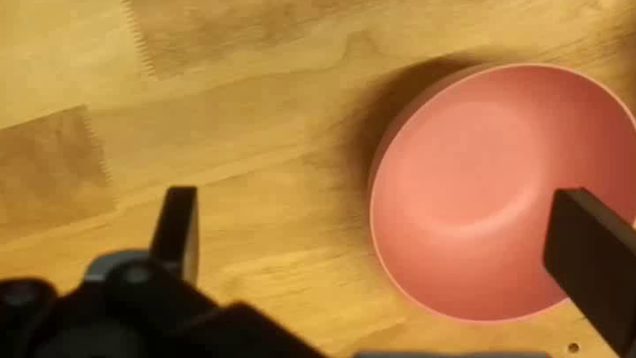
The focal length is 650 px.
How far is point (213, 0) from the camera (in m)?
0.406
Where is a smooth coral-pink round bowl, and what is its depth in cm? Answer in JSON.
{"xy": [486, 173], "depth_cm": 45.3}
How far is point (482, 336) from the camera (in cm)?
49.9
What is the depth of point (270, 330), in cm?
9.2
